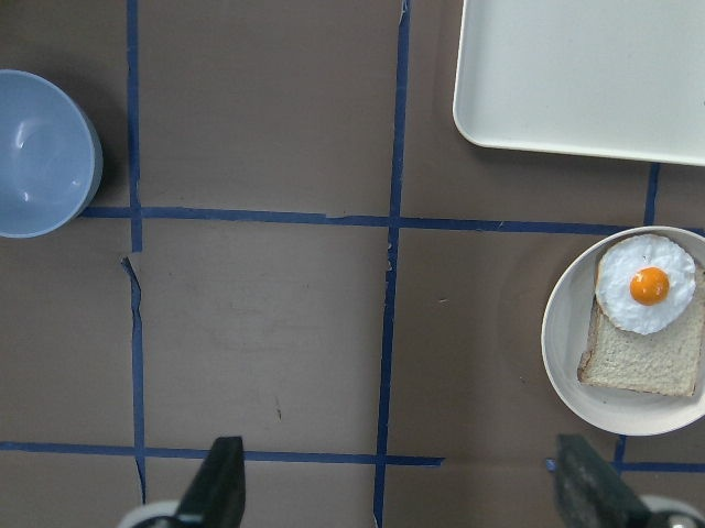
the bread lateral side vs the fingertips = right
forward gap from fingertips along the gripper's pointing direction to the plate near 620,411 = 33 centimeters
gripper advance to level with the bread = 32 centimeters
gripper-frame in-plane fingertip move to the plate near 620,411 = right: 24 centimeters / down: 12 centimeters
